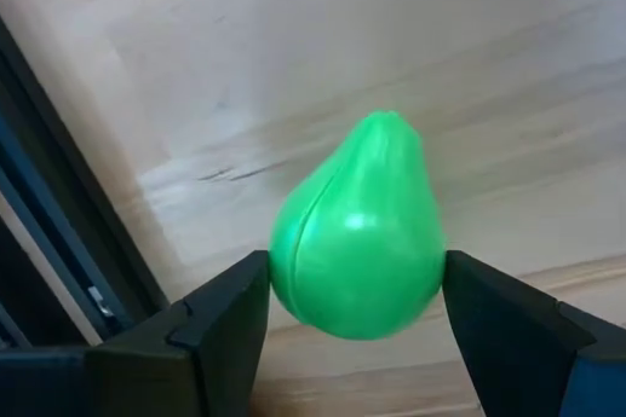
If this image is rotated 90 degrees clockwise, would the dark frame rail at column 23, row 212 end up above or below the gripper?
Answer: Above.
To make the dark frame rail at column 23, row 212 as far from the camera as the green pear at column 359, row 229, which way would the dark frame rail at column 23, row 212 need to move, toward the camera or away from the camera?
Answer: Toward the camera.
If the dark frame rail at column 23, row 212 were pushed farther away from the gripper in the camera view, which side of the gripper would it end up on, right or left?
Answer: Left.
